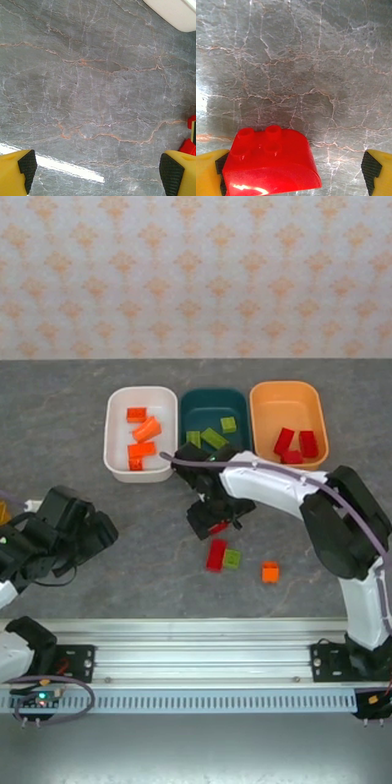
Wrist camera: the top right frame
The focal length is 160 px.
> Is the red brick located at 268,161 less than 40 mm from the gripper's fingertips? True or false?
True.
